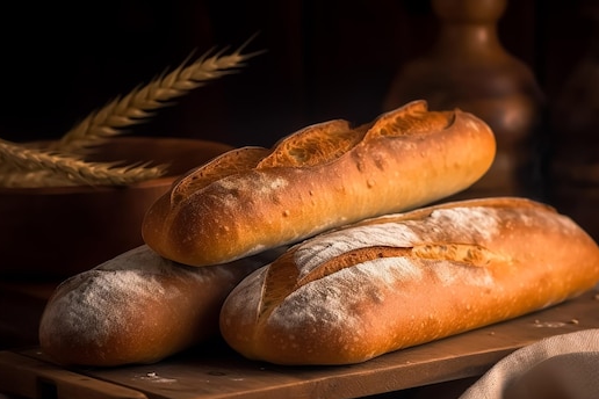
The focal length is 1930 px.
From the image, the width of the loaf of bread at (408, 281) is estimated at 8 cm.
At full length, the wheat ear at (149, 99) measures close to 15 cm.
